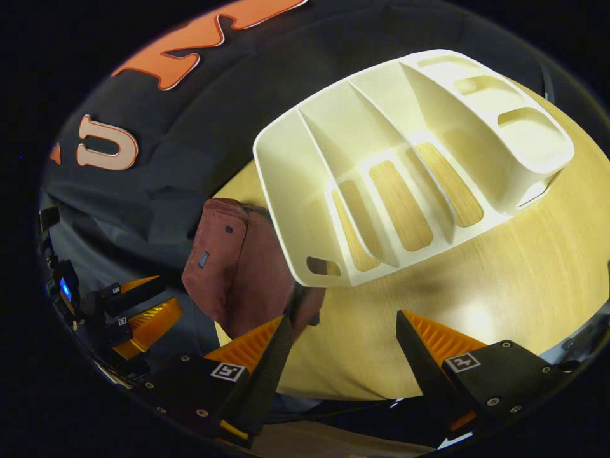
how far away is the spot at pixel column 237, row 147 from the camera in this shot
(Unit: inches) The camera is 21.6 in from the spot at pixel column 237, row 147.
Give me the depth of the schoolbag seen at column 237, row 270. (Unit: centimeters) I'd estimate 38.1 cm.
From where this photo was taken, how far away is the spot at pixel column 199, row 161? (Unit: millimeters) About 519 mm from the camera.
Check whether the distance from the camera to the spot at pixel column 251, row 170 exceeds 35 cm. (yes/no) yes
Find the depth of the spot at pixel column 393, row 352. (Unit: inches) 9.3 in, roughly.
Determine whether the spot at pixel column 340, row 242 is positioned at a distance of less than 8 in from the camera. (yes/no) no
